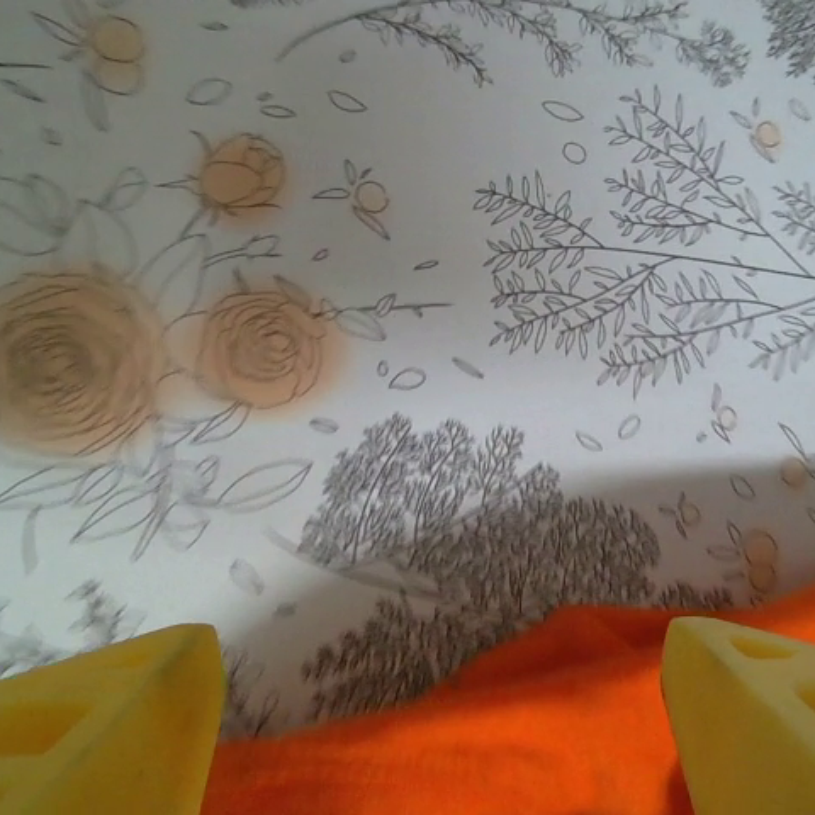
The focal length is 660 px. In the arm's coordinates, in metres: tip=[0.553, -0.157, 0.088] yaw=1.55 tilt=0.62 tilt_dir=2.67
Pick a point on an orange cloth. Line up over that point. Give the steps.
Orange cloth: at (550, 725)
Where the gripper would land: (363, 583)
Offset right in the picture ≈ 0.033 m
Offset up in the picture ≈ -0.026 m
Picture right, in the arm's axes = (cos(yaw), sin(yaw)) = (cos(1.55), sin(1.55)) = (0.021, 1.000)
Picture up, in the arm's axes = (-sin(yaw), cos(yaw)) = (-1.000, 0.021)
Move = offset right * picture right + offset up * picture up = 0.033 * (0.021, 1.000) + (-0.026) * (-1.000, 0.021) = (0.027, 0.032) m
New position = tip + move = (0.553, -0.157) + (0.027, 0.032) = (0.580, -0.125) m
Length of the move = sqrt(0.027^2 + 0.032^2) = 0.042 m
Already lined up (within 0.02 m)? 0.042 >= 0.02, so no
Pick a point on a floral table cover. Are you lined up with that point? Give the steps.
Floral table cover: at (354, 335)
Where the gripper would land: (363, 583)
Offset right in the picture ≈ -0.002 m
Offset up in the picture ≈ 0.057 m
Picture right, in the arm's axes = (cos(yaw), sin(yaw)) = (cos(1.55), sin(1.55)) = (0.021, 1.000)
Picture up, in the arm's axes = (-sin(yaw), cos(yaw)) = (-1.000, 0.021)
Move = offset right * picture right + offset up * picture up = -0.002 * (0.021, 1.000) + 0.057 * (-1.000, 0.021) = (-0.057, -0.001) m
New position = tip + move = (0.553, -0.157) + (-0.057, -0.001) = (0.496, -0.158) m
Length of the move = sqrt((-0.057)^2 + (-0.001)^2) = 0.057 m
Lined up (within 0.02 m)? 0.057 >= 0.02, so no
